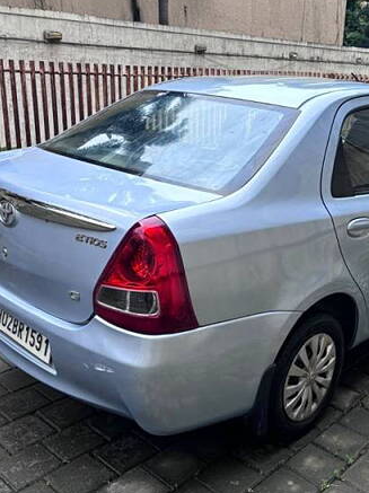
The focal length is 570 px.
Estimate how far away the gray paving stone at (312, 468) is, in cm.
262.1
